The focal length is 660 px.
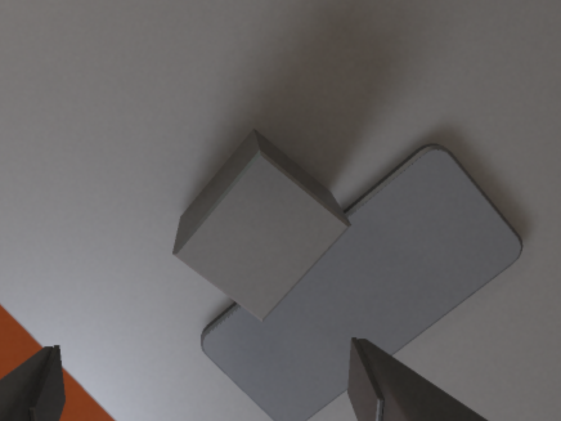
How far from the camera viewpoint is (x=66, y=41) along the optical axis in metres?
0.30

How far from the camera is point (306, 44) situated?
311 mm

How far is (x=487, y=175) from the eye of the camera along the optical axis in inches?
13.23

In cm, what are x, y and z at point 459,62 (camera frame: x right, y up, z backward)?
(8.3, 6.9, -32.0)

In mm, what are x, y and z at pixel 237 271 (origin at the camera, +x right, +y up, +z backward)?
(-18, -26, -277)

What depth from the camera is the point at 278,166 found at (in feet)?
0.88

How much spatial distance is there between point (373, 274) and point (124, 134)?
14.3 cm

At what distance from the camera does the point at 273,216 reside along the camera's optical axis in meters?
0.27

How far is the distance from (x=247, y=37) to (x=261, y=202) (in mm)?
86

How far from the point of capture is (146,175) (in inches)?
12.65

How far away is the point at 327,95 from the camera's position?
1.044ft

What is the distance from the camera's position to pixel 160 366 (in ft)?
1.15
